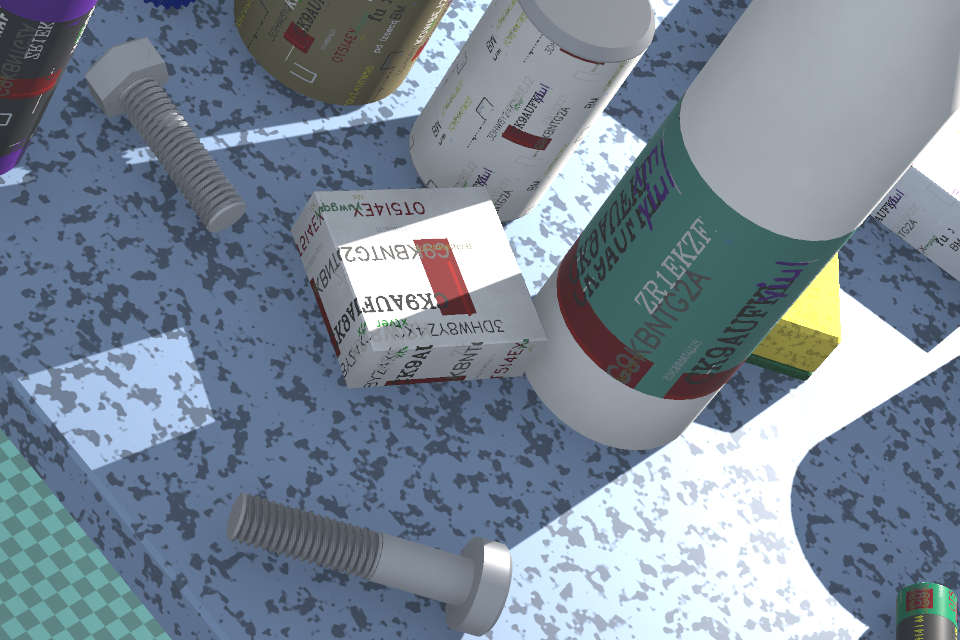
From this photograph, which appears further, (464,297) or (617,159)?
(617,159)

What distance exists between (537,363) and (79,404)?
0.680ft

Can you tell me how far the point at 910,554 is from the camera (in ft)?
4.175

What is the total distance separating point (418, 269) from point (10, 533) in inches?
32.31

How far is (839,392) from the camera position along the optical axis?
131.3 cm

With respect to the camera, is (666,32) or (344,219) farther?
(666,32)

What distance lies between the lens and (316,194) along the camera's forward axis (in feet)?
3.968

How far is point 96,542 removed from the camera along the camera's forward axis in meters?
1.131

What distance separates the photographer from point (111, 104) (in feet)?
3.990

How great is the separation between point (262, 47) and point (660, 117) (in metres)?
0.210

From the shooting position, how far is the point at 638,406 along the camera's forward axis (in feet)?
3.980

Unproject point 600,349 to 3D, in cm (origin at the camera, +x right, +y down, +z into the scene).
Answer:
(5.0, 1.2, 119.9)

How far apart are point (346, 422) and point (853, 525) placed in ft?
0.788

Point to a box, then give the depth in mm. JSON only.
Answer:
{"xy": [417, 285], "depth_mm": 1203}

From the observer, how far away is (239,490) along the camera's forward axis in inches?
44.92

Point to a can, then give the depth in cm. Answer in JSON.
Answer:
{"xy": [526, 95], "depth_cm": 121.4}

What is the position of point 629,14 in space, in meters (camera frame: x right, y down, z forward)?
(0.063, -0.129, 1.213)

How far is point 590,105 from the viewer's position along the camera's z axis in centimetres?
122.2
